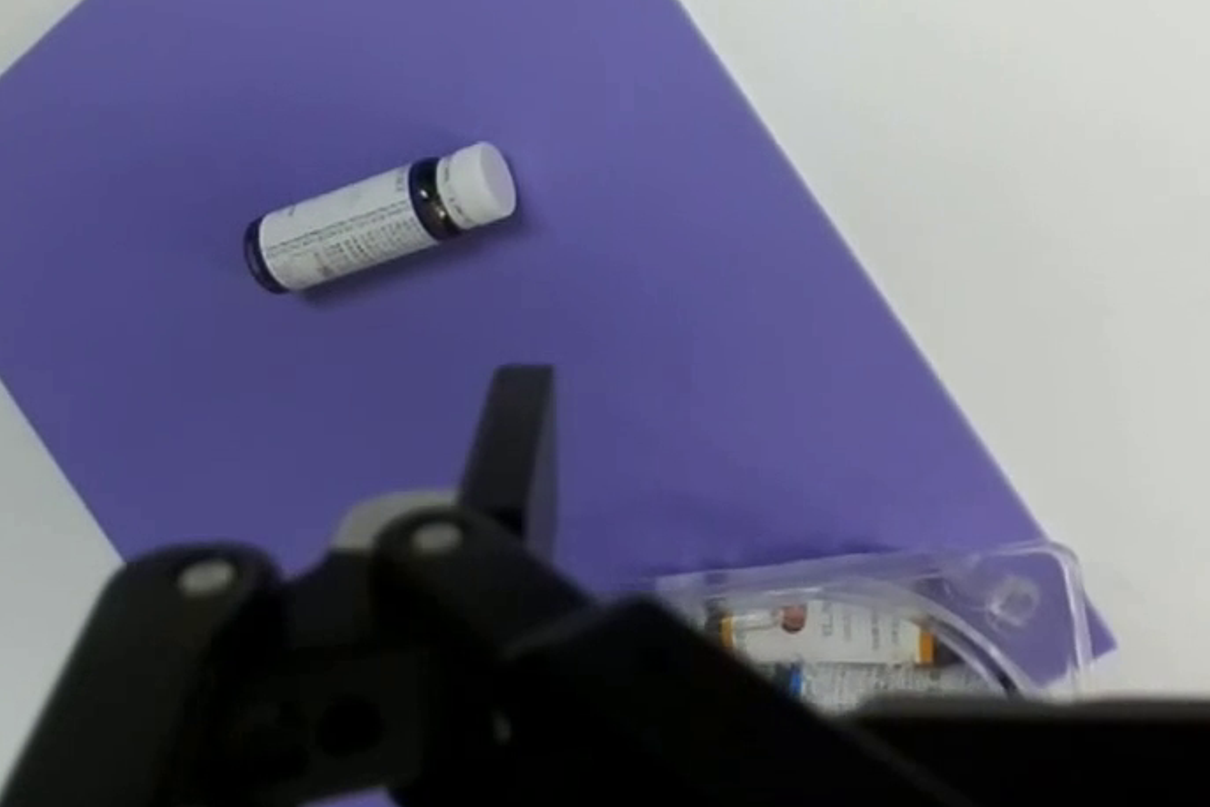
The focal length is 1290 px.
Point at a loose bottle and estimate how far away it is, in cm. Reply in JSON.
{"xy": [354, 228], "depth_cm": 36.4}
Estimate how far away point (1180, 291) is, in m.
0.34
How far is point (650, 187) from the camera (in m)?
0.37
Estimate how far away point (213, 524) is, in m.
0.42
